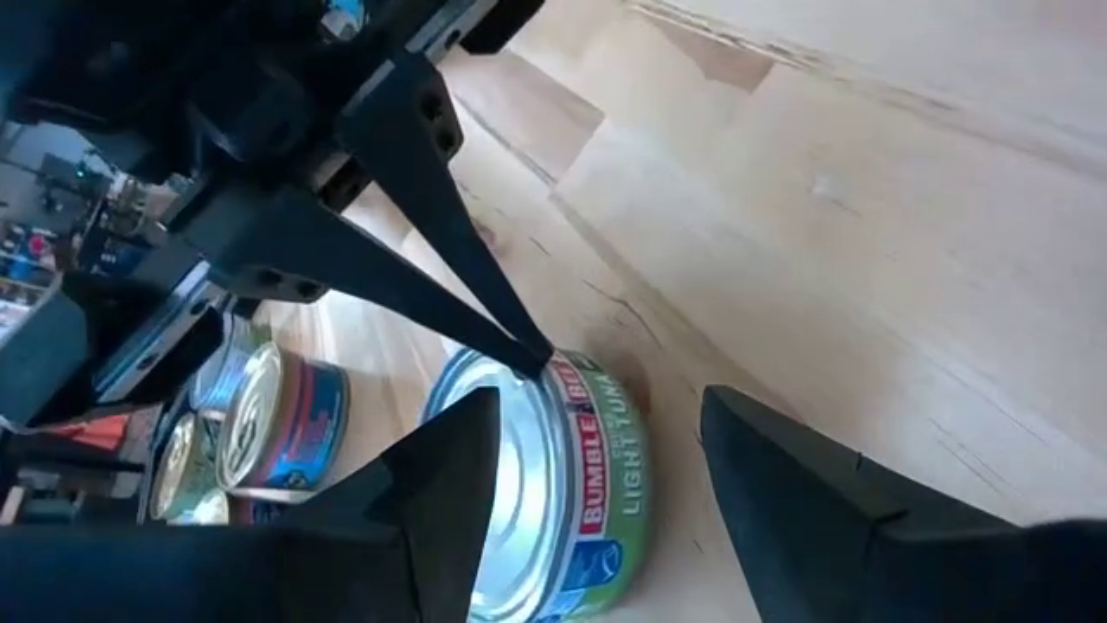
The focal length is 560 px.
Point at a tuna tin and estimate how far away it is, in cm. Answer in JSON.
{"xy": [282, 431], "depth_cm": 30.2}
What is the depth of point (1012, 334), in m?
0.116
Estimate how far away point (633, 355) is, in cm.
18.8
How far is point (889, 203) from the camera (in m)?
0.143
